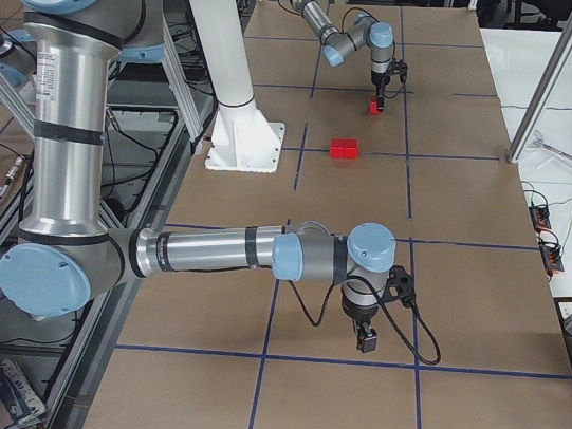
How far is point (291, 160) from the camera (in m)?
1.45
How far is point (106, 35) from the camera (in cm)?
53.9
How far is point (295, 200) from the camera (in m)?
1.34
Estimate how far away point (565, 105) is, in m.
1.82
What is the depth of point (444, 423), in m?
0.93
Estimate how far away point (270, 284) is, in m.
1.15
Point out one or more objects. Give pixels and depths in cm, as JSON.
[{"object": "stack of books", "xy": [22, 415], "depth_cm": 152.1}]
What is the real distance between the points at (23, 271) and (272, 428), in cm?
61.6
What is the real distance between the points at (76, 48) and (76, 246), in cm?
27.6
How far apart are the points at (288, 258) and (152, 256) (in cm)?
28.9
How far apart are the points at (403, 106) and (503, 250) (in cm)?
77.4
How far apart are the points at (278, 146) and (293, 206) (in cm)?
29.1
